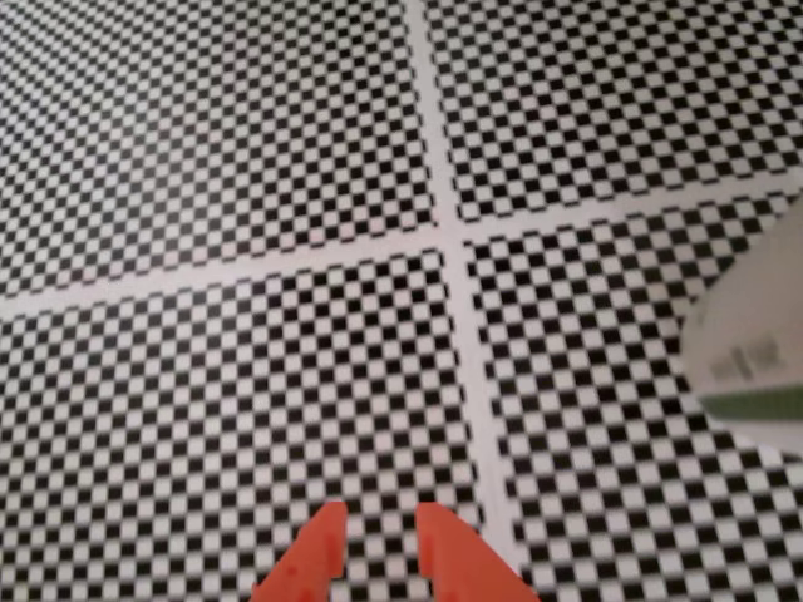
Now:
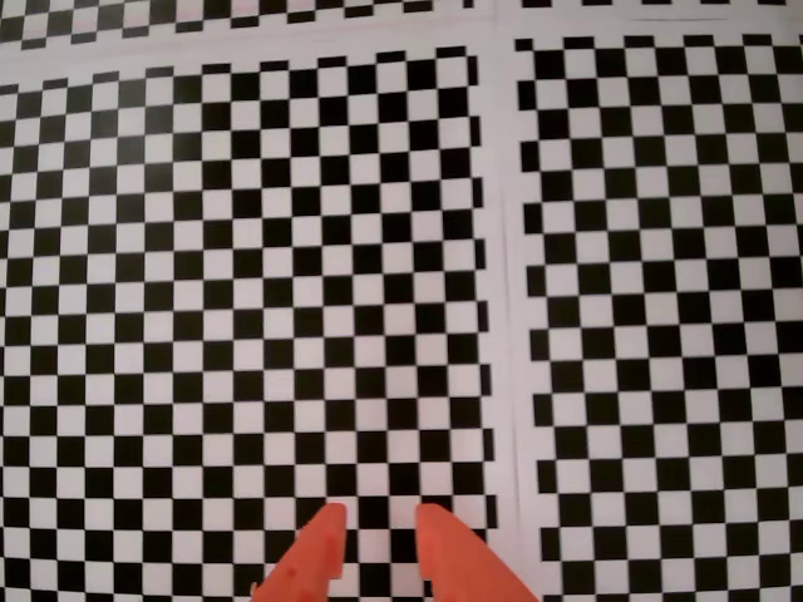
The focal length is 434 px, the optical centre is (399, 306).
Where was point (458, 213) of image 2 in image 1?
[442, 336]
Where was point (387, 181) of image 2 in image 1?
[400, 322]
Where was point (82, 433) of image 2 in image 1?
[235, 486]
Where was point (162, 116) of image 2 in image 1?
[277, 299]
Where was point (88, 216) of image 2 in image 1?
[238, 357]
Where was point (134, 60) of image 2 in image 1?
[260, 271]
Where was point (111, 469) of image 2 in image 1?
[253, 507]
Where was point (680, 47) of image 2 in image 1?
[554, 233]
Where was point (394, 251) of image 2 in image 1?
[408, 361]
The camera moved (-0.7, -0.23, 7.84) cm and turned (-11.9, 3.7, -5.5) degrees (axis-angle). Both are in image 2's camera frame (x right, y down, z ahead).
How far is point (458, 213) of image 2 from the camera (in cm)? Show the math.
Same point in image 1: (442, 336)
Lens distortion: small
Corrected for the turn = (442, 336) rotated by (11.9, -3.7, 5.5) degrees = (415, 248)
Parallax in x = 415 − 458 = -43 px
Pixels from centre = 415 − 399 = 16 px
Depth = (focal length × move right − pixels from centre × move ahead) ÷ parallax = (434 × (-0.7) − 16 × 7.84) ÷ (-43) = (-303.8 − 125.44) ÷ (-43) = -429.24 ÷ (-43) = 10.0 cm
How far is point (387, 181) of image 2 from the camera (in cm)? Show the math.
Same point in image 1: (400, 322)
Lens distortion: small
Corrected for the turn = (400, 322) rotated by (11.9, -3.7, 5.5) degrees = (375, 230)
Parallax in y = 230 − 181 = 49 px
Pixels from centre = 230 − 306 = -76 px
Depth = (focal length × move down − pixels from centre × move ahead) ÷ parallax = (434 × (-0.23) − (-76) × 7.84) ÷ 49 = (-99.82 − (-595.84)) ÷ 49 = 496.02 ÷ 49 = 10.1 cm
